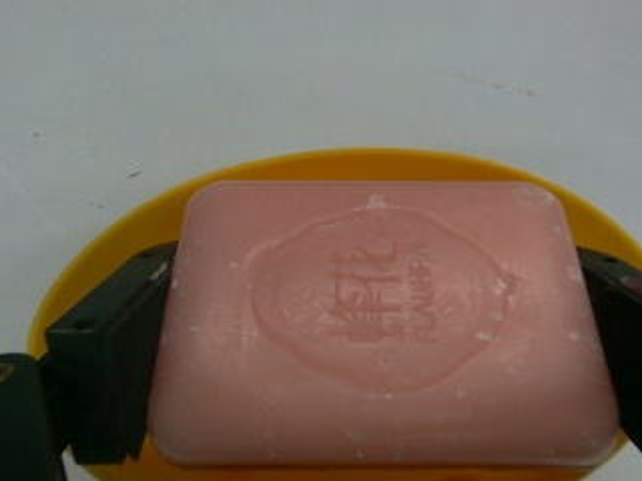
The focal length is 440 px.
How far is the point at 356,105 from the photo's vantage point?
0.174m

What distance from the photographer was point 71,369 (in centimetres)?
6.3

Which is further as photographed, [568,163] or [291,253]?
[568,163]

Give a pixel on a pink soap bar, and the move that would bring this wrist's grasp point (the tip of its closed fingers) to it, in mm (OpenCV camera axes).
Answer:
(382,321), offset (-1, 6, -41)

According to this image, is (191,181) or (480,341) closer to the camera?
(480,341)

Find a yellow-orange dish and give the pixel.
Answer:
(344, 167)

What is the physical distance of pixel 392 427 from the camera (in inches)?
2.60

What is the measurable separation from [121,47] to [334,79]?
0.091 metres

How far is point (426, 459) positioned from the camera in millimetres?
67

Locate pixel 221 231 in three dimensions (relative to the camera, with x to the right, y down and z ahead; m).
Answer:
(-0.018, -0.002, 0.081)

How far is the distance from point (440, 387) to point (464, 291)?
0.056 ft

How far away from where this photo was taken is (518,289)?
7.6 centimetres

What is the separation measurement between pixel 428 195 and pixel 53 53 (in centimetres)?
18.0

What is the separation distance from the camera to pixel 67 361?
6.3 cm

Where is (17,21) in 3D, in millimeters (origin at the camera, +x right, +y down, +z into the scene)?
(-132, -95, 189)

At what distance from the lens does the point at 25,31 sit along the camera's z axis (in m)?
0.187

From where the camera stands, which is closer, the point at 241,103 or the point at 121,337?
the point at 121,337

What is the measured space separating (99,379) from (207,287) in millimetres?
22

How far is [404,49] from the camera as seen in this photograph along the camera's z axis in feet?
0.607
